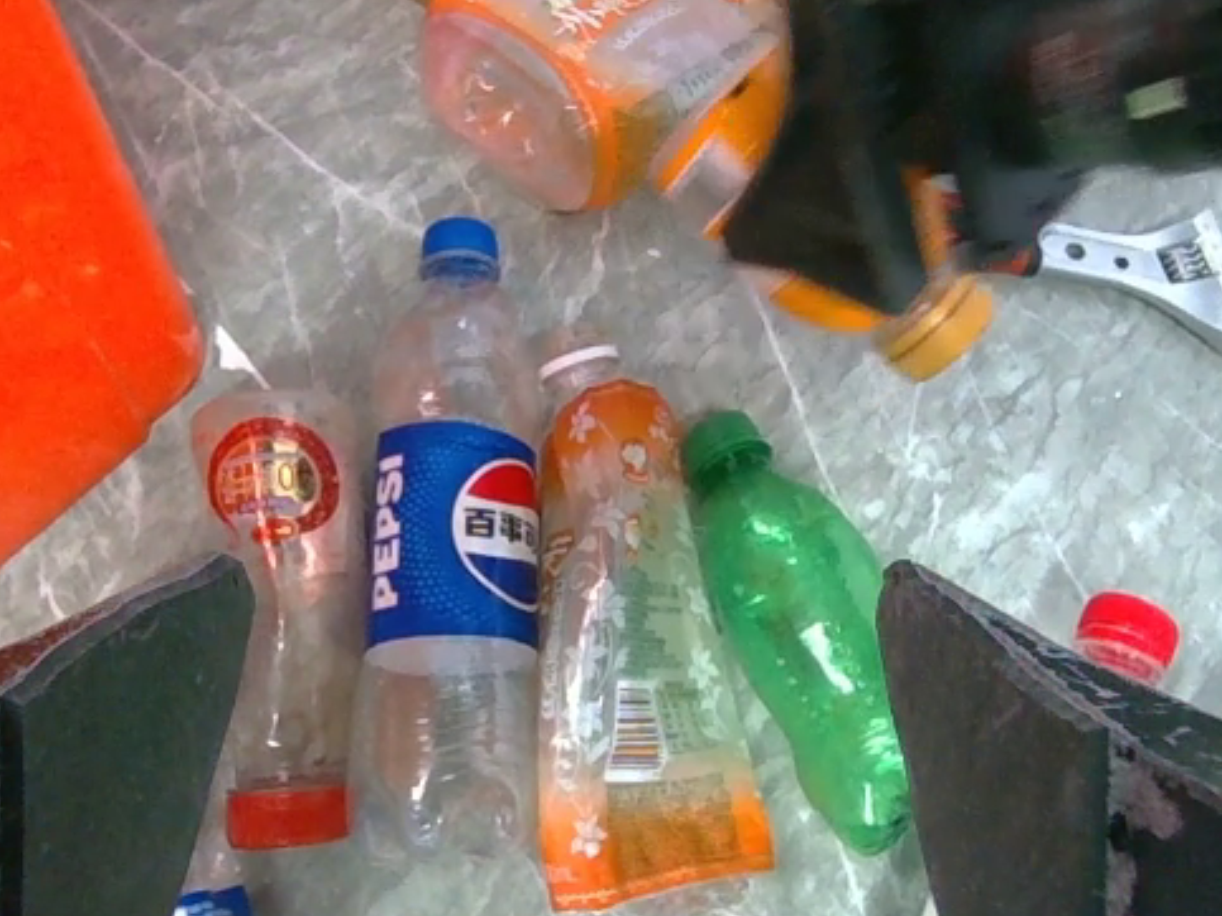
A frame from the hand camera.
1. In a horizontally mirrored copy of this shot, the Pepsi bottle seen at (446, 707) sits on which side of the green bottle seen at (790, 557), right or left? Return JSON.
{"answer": "right"}
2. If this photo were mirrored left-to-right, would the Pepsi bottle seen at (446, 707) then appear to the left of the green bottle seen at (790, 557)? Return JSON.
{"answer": "no"}
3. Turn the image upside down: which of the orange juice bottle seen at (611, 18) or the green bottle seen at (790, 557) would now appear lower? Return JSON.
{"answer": "the orange juice bottle"}
